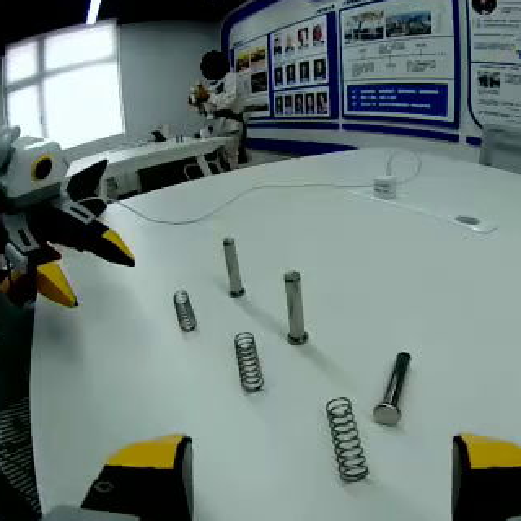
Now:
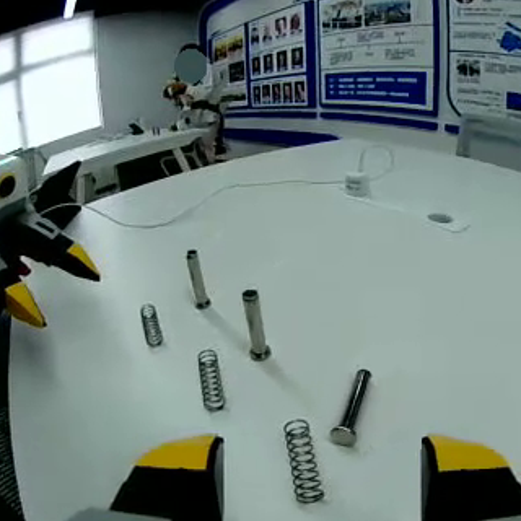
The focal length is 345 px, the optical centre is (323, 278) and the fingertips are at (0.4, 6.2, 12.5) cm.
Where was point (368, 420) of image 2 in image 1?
[409, 401]
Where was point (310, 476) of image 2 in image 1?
[354, 453]
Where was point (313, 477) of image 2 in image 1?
[357, 454]
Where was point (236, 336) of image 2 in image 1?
[273, 322]
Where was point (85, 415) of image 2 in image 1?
[113, 396]
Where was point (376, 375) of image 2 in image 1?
[413, 359]
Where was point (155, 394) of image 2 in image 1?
[188, 377]
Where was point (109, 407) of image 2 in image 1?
[139, 389]
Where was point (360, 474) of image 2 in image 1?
[401, 455]
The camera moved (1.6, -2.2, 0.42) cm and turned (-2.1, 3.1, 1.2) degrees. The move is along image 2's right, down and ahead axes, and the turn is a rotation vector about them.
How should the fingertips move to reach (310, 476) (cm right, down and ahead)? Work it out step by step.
In image 1: (354, 453)
Lens distortion: too large to triangulate
Estimated depth ≈ 17.7 cm
Right of the camera ≈ -0.8 cm
Down from the camera ≈ 11.5 cm
Offset = (right, down, depth) − fingertips = (-0.8, 11.5, 17.7) − (0.4, 6.2, 12.5) = (-1.2, 5.3, 5.2) cm
If I closed now, would that point be between the fingertips? no
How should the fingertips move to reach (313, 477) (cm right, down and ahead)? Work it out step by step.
In image 1: (357, 454)
Lens distortion: too large to triangulate
Estimated depth ≈ 17.4 cm
Right of the camera ≈ -0.6 cm
Down from the camera ≈ 11.4 cm
Offset = (right, down, depth) − fingertips = (-0.6, 11.4, 17.4) − (0.4, 6.2, 12.5) = (-1.0, 5.2, 4.9) cm
If I closed now, would that point be between the fingertips? no
